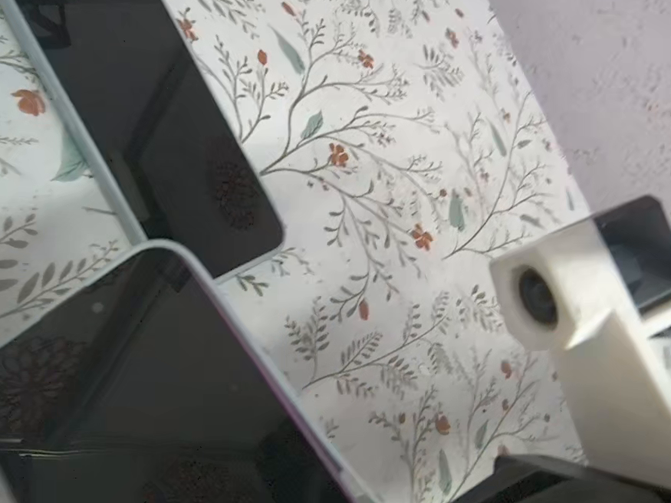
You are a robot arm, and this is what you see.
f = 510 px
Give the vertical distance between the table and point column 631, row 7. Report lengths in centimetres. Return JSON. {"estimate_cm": 8.5}
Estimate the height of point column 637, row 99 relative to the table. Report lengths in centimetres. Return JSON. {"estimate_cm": 5.7}
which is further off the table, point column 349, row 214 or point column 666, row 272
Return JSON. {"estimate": "point column 666, row 272"}
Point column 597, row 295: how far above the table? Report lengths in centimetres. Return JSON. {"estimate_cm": 14.7}
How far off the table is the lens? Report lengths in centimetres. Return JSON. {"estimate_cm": 21.4}
